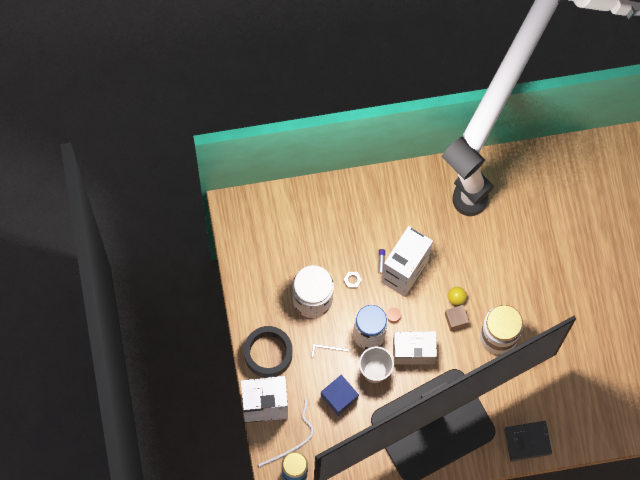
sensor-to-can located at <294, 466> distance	4.63 meters.
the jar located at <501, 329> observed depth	4.70 meters.
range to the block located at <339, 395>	4.75 meters.
